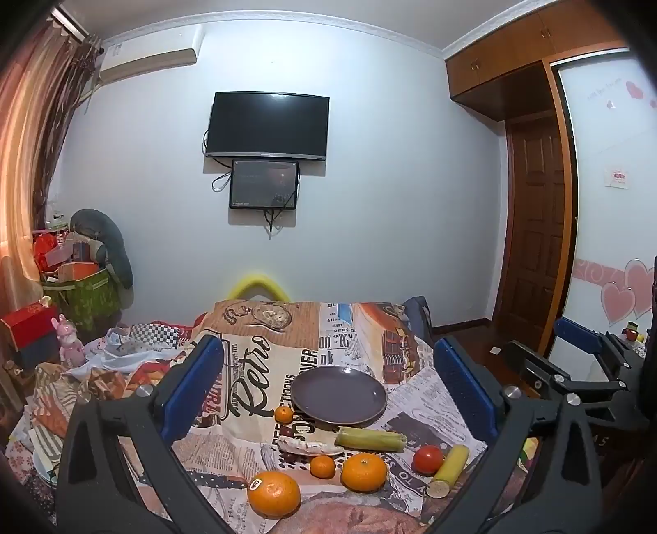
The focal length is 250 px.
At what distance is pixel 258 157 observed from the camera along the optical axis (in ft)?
4.416

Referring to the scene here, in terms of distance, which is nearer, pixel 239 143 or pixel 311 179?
pixel 239 143

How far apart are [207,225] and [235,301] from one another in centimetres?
79.1

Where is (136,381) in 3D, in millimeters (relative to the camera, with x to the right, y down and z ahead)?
(-392, 237, 361)

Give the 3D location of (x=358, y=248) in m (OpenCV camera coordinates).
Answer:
(0.196, -0.106, 1.666)

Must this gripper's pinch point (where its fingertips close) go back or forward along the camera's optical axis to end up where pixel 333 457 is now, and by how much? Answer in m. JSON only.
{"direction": "forward", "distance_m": 0.180}

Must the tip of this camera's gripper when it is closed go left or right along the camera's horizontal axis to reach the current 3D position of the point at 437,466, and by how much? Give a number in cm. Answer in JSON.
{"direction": "right", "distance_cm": 16.1}

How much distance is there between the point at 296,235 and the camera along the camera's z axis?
155.0cm

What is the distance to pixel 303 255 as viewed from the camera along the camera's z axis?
1.585 meters

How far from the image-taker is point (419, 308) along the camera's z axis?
1651mm

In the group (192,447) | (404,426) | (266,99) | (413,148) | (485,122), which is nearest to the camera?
(192,447)

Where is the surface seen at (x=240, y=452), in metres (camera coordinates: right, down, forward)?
(-0.139, 0.295, 0.297)

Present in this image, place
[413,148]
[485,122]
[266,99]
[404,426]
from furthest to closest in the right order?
1. [485,122]
2. [413,148]
3. [266,99]
4. [404,426]

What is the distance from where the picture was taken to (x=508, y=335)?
6.029 feet

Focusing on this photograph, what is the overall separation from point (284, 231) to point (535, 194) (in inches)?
80.52

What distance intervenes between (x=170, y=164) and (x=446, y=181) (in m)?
1.961

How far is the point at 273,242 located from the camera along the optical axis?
1.522 meters

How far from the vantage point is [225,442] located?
0.297 m

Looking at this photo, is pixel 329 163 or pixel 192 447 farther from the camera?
pixel 329 163

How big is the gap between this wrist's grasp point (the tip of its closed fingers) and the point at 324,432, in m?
0.352

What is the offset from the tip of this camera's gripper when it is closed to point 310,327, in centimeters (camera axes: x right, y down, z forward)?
(-5.8, 16.1, 63.4)

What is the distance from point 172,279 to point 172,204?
0.471 metres

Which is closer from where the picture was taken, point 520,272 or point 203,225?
point 203,225

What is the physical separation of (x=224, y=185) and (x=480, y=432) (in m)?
1.575

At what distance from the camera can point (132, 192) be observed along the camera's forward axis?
3.977ft

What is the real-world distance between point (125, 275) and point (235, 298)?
29.96 inches

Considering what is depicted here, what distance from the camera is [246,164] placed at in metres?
1.318
